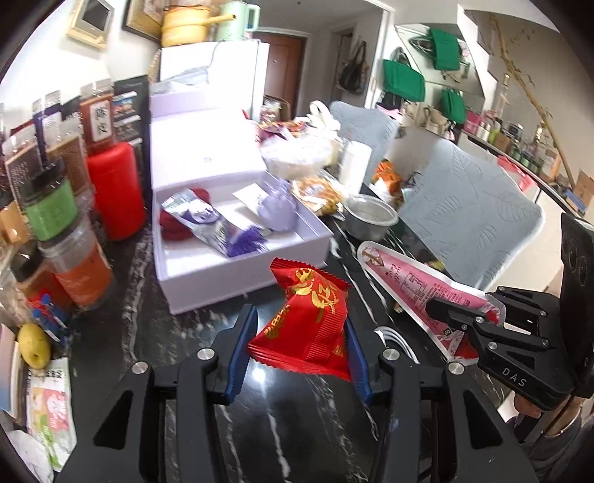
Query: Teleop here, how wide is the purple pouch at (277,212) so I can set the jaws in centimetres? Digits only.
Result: 5.7
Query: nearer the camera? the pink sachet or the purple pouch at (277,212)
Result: pink sachet
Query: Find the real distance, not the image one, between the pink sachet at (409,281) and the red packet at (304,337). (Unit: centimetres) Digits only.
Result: 12.4
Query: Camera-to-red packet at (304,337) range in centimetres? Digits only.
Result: 9.5
